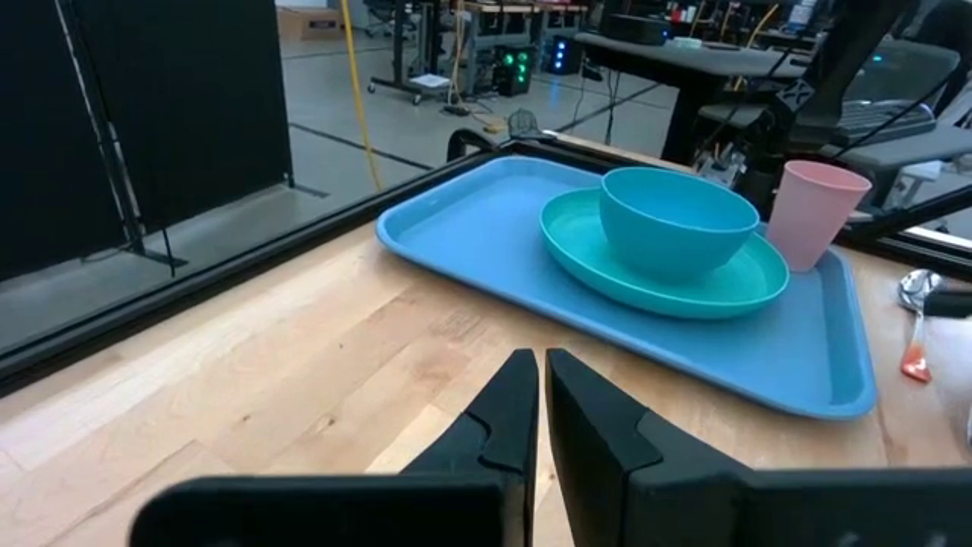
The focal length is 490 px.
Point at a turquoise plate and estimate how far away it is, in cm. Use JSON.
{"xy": [740, 287], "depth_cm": 47.6}
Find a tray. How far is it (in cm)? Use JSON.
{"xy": [784, 354], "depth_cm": 40.9}
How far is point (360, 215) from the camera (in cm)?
52.3
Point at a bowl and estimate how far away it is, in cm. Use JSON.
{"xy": [703, 213], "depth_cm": 50.9}
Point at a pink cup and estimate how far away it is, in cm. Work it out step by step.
Pixel: (822, 190)
Endpoints: (779, 189), (837, 230)
Size in the image = sqrt((837 - 779)^2 + (230 - 189)^2) = 71 px
Actual size ≈ 7.3 cm
Distance = focal length * actual size / size in the image = 490 * 7.3 / 71 = 50.4 cm
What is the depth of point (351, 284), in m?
0.432
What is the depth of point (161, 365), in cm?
32.7
